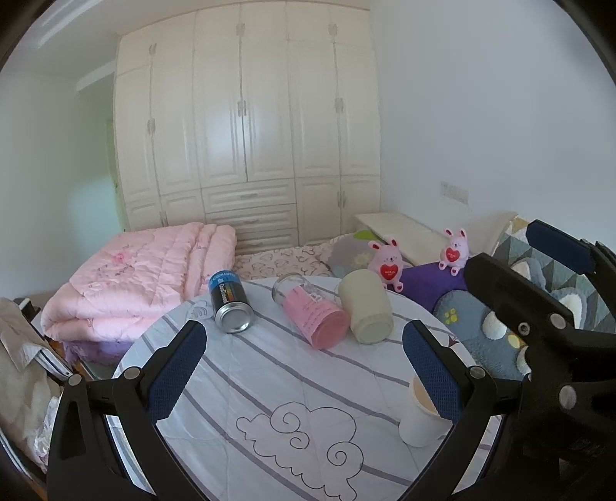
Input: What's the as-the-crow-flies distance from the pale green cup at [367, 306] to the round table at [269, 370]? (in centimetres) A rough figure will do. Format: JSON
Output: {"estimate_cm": 16}
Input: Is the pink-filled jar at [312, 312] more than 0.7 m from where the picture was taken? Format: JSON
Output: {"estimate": false}
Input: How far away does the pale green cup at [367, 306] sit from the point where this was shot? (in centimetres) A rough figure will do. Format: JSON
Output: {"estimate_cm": 32}
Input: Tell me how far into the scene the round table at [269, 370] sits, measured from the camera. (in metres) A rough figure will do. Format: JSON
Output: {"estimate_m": 0.29}
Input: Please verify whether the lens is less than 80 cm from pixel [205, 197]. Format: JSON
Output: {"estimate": false}
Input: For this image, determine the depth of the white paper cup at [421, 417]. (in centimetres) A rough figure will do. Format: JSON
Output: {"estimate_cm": 15}
